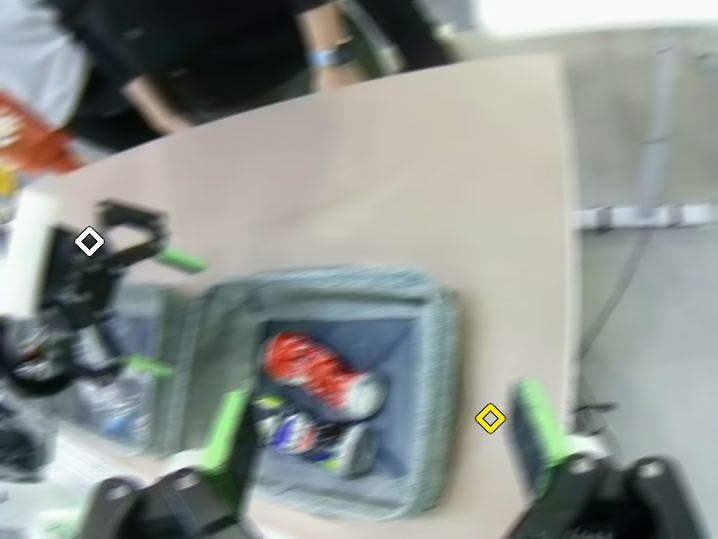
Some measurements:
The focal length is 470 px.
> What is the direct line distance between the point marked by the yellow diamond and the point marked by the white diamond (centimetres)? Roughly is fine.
38 cm
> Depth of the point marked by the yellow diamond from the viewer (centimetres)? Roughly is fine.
41 cm
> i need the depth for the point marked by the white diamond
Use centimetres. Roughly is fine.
33 cm
